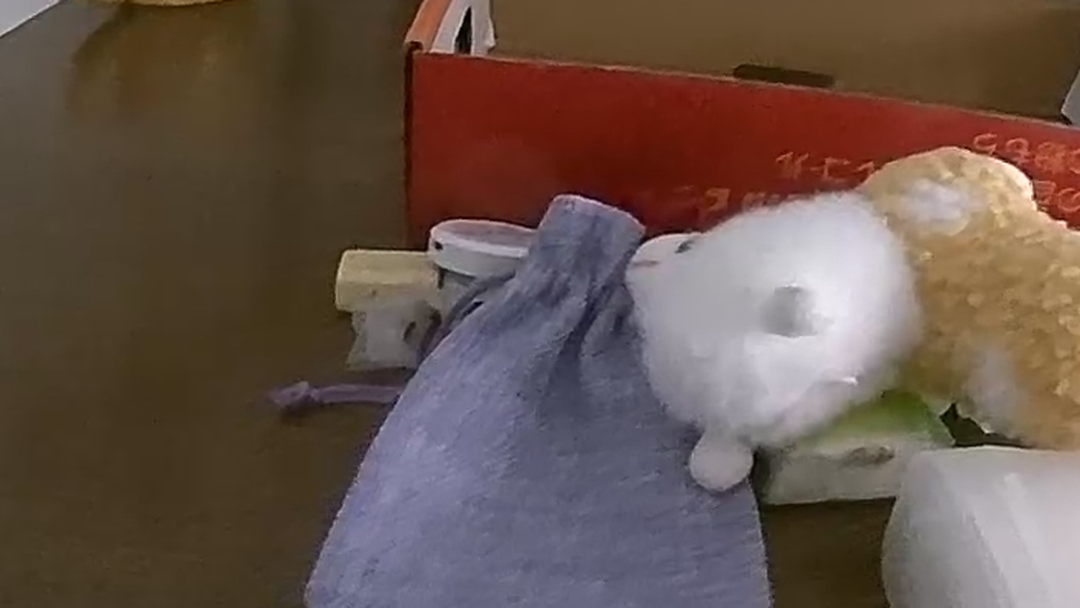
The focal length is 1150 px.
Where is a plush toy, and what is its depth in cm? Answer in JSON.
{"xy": [1056, 333], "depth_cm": 24.9}
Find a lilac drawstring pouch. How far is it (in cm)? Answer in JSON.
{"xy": [526, 515], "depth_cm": 25.7}
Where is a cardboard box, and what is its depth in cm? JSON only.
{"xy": [638, 105], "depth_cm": 33.3}
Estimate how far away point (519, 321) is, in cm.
28.8
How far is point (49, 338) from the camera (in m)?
0.315
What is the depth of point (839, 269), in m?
0.259
